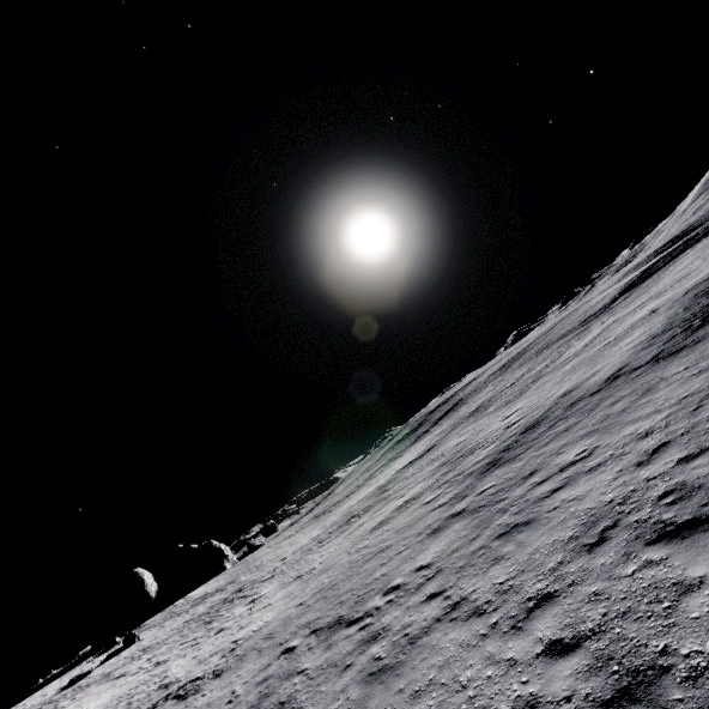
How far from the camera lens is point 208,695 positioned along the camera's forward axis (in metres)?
12.3

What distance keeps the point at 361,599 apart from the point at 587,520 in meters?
7.43

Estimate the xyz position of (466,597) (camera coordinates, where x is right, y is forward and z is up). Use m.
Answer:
(2.23, 7.52, -4.81)

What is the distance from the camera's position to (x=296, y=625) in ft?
44.0

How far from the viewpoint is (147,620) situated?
50.6m

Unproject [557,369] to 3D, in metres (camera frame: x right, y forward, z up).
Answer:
(13.42, 24.84, -1.03)

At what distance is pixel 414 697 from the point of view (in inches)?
232

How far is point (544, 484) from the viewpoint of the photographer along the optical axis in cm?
988

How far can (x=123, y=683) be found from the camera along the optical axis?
77.0ft

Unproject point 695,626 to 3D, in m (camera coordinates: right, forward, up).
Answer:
(3.56, 3.89, -2.84)

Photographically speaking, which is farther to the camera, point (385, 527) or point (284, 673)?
point (385, 527)

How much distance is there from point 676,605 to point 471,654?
305 centimetres

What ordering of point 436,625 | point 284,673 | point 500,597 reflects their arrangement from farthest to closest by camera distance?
1. point 284,673
2. point 436,625
3. point 500,597

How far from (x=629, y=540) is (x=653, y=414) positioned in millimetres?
4726

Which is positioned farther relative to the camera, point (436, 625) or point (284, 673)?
point (284, 673)

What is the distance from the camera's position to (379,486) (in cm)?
3886

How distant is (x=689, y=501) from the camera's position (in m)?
5.59

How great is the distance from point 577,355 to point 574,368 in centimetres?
359

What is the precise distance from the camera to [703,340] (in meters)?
11.2

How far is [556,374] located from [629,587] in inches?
819

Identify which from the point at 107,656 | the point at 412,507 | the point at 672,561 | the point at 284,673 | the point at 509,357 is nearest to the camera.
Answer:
the point at 672,561

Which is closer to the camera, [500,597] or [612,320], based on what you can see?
[500,597]

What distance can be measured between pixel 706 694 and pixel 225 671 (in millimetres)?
15103
